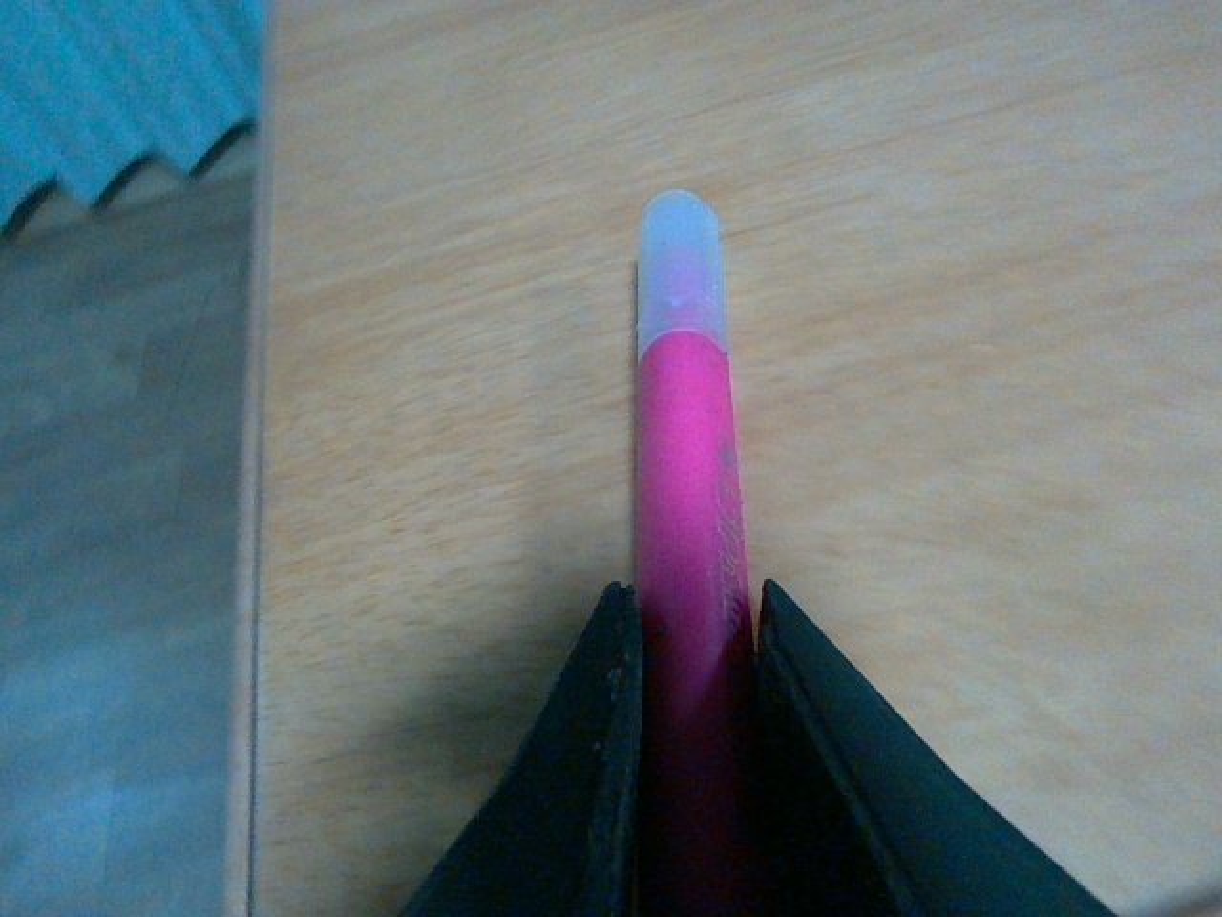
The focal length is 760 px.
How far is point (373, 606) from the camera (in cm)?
12.4
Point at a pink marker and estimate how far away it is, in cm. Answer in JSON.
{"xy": [697, 870], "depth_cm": 7.8}
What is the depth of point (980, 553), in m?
0.116
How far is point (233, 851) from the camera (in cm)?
10.5
